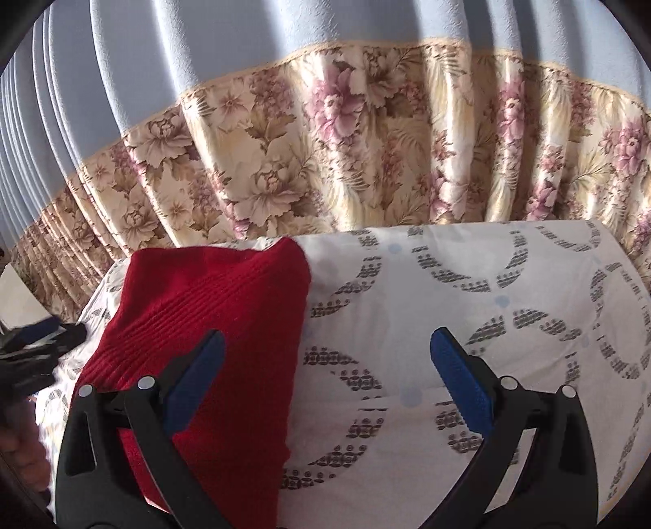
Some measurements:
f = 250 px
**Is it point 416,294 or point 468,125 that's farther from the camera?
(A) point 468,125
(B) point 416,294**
A

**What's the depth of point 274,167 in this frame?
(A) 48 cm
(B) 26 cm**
A

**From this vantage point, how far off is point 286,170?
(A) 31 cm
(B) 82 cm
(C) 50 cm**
C

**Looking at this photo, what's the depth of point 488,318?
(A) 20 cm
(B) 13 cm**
A

